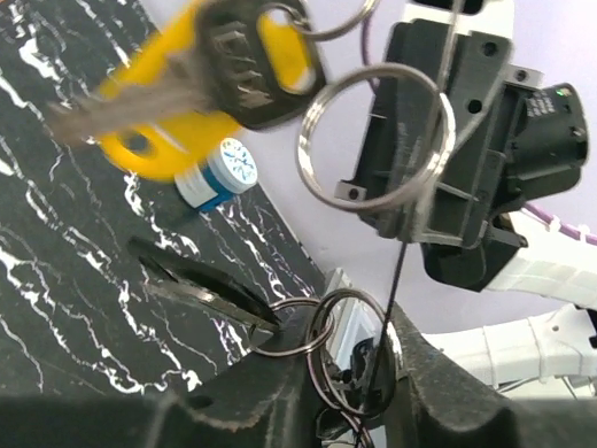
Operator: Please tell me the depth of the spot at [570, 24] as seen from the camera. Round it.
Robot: 60 cm or so.
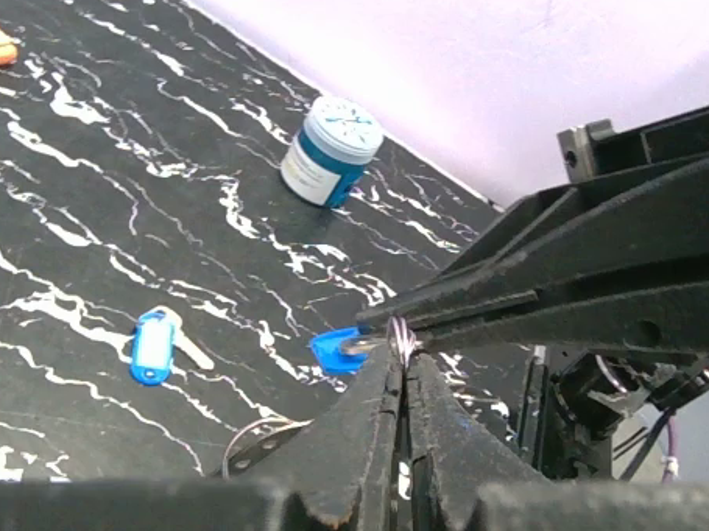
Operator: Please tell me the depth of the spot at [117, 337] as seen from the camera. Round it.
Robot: 41 cm or so.
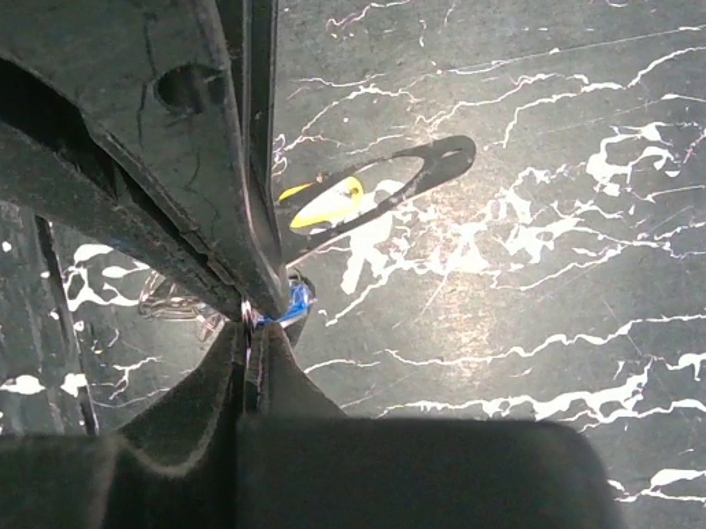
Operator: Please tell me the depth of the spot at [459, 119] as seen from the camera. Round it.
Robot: 33 cm or so.
